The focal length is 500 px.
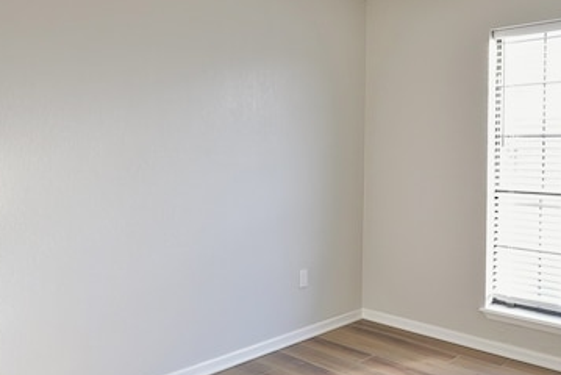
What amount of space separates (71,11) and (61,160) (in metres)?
0.70

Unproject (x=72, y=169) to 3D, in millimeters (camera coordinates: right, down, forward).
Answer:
(-972, -87, 2515)

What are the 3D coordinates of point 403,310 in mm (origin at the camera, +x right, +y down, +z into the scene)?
(949, 935, 3761)

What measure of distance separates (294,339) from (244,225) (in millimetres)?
939

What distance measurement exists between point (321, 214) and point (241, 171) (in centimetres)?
80

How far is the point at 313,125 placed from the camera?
11.8 ft

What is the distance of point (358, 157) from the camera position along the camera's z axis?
3940 mm

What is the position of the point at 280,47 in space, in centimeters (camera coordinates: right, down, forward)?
(1, -93, 335)

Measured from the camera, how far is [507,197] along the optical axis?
3203 millimetres

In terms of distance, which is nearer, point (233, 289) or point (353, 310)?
point (233, 289)

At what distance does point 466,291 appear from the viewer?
3377 millimetres

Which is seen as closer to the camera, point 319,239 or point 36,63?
point 36,63

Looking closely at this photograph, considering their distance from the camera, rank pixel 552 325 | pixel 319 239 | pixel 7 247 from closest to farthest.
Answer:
1. pixel 7 247
2. pixel 552 325
3. pixel 319 239

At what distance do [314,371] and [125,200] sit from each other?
1491 millimetres

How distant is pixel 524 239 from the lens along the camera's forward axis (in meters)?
3.12

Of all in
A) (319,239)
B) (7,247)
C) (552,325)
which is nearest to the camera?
(7,247)

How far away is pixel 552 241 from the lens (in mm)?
2976

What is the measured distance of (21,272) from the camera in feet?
7.79

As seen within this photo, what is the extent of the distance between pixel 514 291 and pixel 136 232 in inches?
93.6

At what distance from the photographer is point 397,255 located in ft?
12.4

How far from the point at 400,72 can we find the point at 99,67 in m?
2.14

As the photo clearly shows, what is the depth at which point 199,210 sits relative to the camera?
117 inches
